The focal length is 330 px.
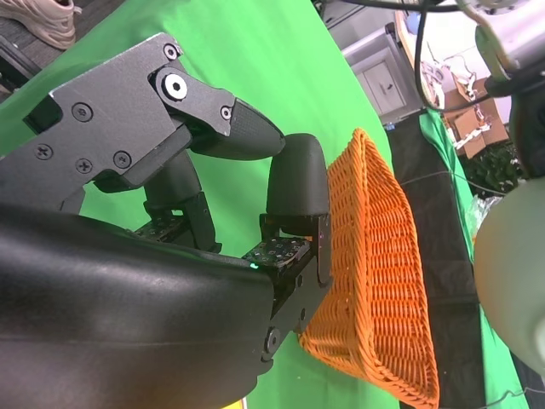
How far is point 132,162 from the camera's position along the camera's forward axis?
0.091 metres

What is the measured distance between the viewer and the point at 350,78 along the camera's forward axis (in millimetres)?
752

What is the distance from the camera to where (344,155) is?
405 mm

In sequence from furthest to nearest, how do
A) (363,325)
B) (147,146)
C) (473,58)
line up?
(473,58) → (363,325) → (147,146)

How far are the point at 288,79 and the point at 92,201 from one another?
0.361m

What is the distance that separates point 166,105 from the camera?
0.099m

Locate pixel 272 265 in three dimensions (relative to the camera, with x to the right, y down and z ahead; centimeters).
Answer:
(-0.2, 2.3, 12.4)

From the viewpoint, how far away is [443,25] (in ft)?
6.705

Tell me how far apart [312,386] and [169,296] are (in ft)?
0.959

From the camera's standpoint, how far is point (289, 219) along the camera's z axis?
5.88 inches

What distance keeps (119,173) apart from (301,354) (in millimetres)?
280

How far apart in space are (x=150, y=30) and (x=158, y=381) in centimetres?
30.2

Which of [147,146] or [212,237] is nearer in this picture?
[147,146]

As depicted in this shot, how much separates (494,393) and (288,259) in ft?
2.612

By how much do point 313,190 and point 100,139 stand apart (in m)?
0.087

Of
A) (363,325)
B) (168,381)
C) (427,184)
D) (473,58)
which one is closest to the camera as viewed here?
(168,381)

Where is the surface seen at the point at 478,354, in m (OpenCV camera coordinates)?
(0.444, 0.332, 0.720)

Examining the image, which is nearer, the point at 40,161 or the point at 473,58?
the point at 40,161

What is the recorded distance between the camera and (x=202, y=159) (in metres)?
0.288

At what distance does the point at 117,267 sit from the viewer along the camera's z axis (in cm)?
6.3

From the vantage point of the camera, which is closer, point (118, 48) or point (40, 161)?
point (40, 161)

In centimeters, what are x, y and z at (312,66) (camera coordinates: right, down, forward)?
(6.5, -24.3, 58.3)

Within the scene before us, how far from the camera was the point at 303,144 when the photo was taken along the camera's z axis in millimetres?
151
